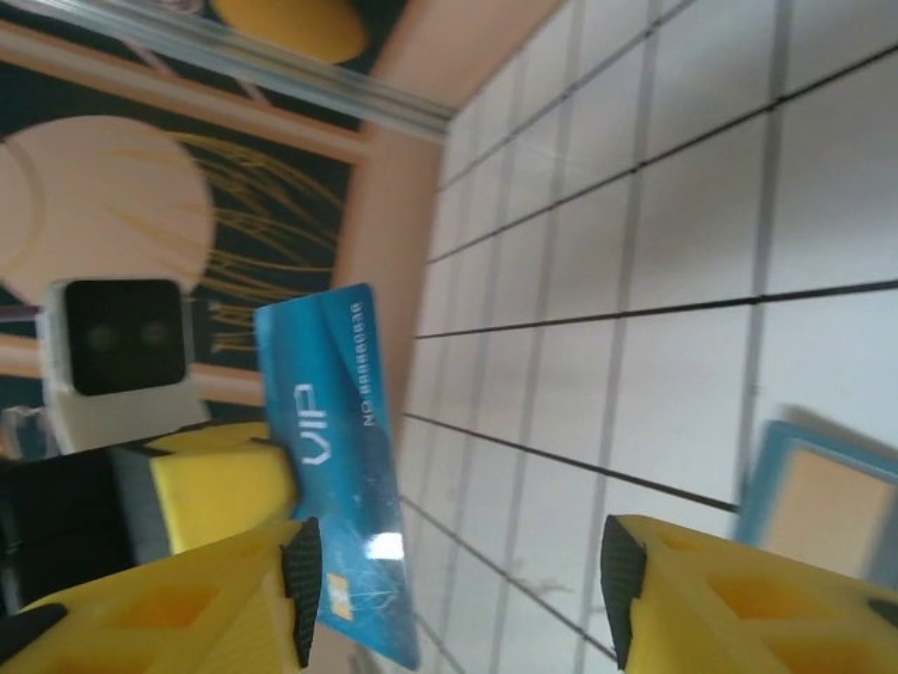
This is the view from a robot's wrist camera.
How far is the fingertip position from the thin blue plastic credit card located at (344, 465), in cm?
5 cm
